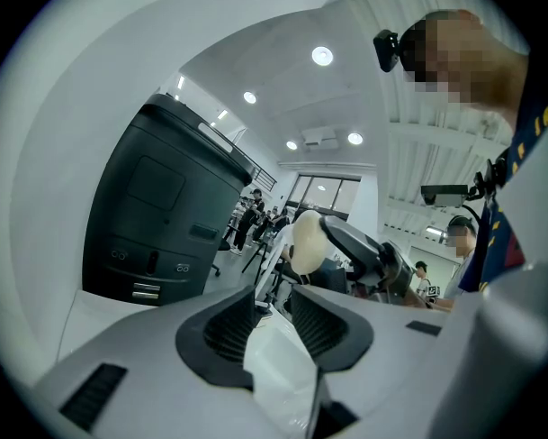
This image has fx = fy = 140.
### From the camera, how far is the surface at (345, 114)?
3.18 meters

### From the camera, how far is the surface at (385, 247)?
0.15 meters

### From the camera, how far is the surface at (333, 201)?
5.34 meters

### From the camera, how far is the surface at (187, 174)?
0.38 meters

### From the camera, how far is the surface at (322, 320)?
0.07 meters

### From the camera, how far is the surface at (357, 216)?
4.26 meters

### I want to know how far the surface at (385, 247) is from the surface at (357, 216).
4.94 meters

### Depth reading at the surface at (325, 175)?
5.82 meters

